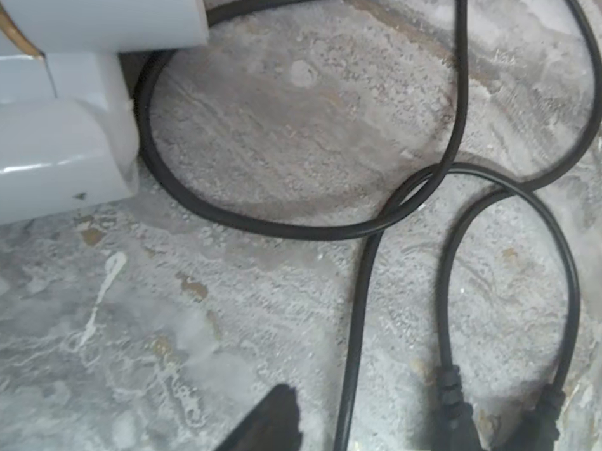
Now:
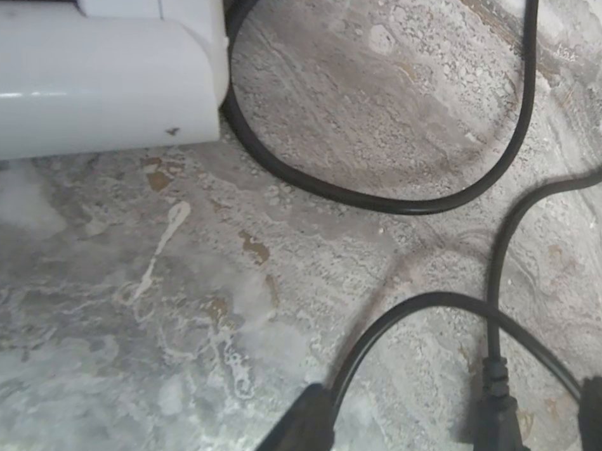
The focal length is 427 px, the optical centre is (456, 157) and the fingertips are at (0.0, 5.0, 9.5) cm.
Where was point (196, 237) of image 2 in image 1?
[134, 283]
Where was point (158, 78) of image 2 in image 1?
[55, 152]
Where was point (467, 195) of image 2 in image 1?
[403, 211]
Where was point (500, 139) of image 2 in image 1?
[438, 153]
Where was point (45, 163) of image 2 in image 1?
out of view
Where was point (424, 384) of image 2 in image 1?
[379, 398]
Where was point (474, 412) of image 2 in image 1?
[432, 421]
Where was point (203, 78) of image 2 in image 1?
[100, 144]
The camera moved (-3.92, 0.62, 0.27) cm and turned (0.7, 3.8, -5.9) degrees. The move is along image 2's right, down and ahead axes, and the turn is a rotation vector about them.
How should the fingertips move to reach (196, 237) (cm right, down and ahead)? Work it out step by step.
Match in image 1: (134, 283)
Lens distortion: small
With the camera's turn undone = (134, 283) rotated by (-0.7, -3.8, 5.9) degrees = (73, 259)
Parallax in x = 73 - 196 = -123 px
Pixels from centre = 73 - 456 = -383 px
Depth = (focal length × move right - pixels from centre × move ahead) / parallax = (427 × (-3.92) - (-383) × 0.27) / (-123) = (-1673.84 - (-103.41)) / (-123) = -1570.43 / (-123) = 12.8 cm
Right of the camera ≈ -7.8 cm
Down from the camera ≈ 2.2 cm
From the fingertips = (right, down, depth) - fingertips = (-7.8, 2.2, 12.8) - (0.0, 5.0, 9.5) = (-7.8, -2.8, 3.3) cm
Between the fingers? no
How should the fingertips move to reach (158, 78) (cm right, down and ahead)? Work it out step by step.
Match in image 1: (55, 152)
Lens distortion: small
With the camera's turn undone = (55, 152) rotated by (-0.7, -3.8, 5.9) degrees = (1, 112)
Parallax in x = 1 - 158 = -157 px
Pixels from centre = 1 - 456 = -455 px
Depth = (focal length × move right - pixels from centre × move ahead) / parallax = (427 × (-3.92) - (-455) × 0.27) / (-157) = (-1673.84 - (-122.85)) / (-157) = -1550.99 / (-157) = 9.9 cm
Right of the camera = (x - centre x) × depth / focal length = (158 - 456) × 9.9 / 427 = -6.9 cm
Down from the camera = (y - centre y) × depth / focal length = (78 - 157) × 9.9 / 427 = -1.8 cm
From the fingertips = (right, down, depth) - fingertips = (-6.9, -1.8, 9.9) - (0.0, 5.0, 9.5) = (-6.9, -6.8, 0.4) cm
Between the fingers? no
